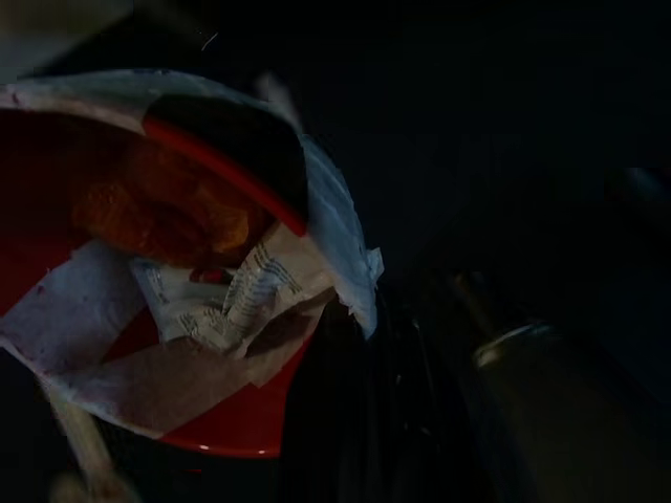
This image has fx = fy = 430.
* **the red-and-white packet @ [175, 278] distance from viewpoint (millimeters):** 136
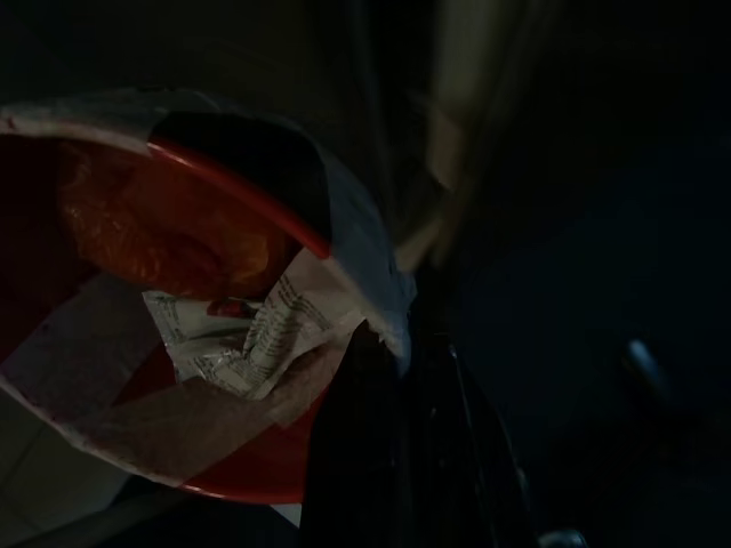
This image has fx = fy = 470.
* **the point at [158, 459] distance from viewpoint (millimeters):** 142
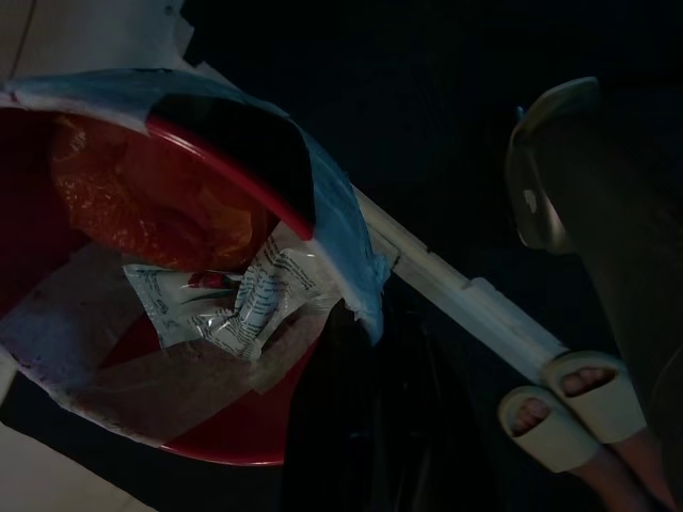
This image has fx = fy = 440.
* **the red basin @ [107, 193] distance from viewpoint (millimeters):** 142
